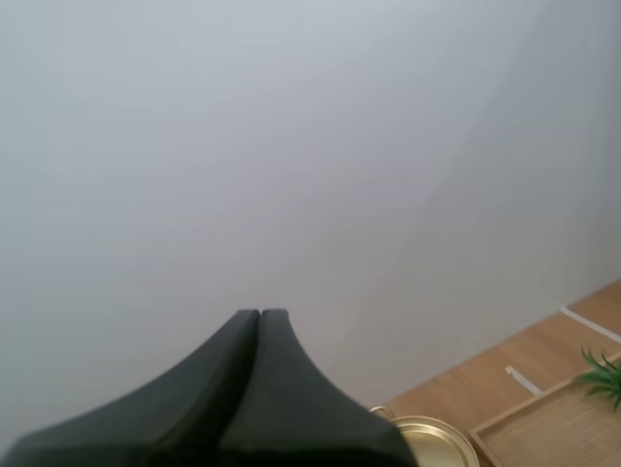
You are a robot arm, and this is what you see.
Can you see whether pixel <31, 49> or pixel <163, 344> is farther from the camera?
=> pixel <163, 344>
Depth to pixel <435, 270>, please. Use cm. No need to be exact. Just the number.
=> 66
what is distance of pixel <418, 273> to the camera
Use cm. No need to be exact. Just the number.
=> 66
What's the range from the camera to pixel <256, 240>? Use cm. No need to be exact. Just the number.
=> 58
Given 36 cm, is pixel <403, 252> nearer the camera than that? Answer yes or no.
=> no
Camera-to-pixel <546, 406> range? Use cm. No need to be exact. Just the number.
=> 57
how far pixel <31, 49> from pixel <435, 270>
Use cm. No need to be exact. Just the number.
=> 62
